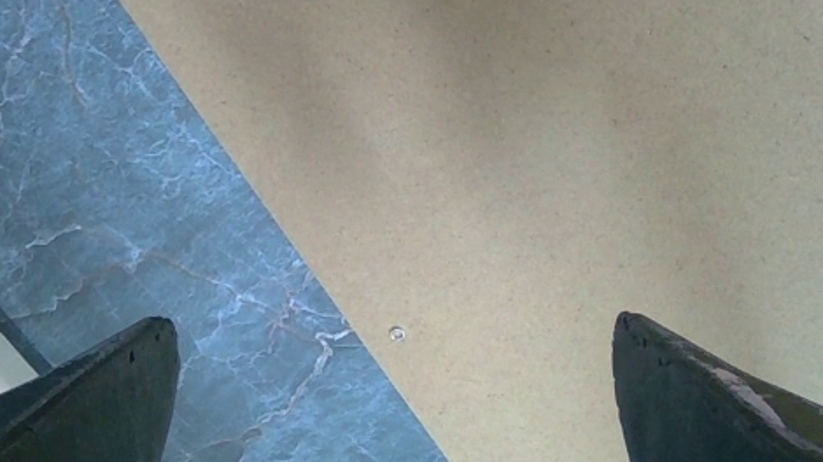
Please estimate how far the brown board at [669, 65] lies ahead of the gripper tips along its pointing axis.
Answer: 2.5 inches
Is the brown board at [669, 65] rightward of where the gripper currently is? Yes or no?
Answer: yes
